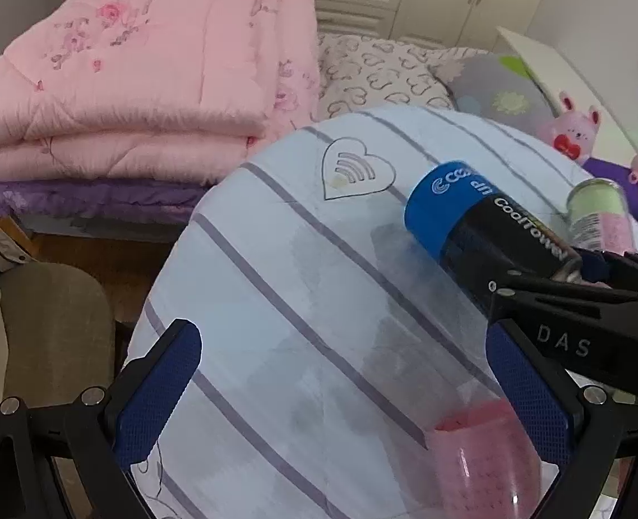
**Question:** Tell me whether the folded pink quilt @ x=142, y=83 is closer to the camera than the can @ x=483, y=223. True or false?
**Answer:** false

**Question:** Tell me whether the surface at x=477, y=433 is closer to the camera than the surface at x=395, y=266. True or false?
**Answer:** true

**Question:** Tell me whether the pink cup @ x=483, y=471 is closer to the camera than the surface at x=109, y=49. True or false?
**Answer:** true

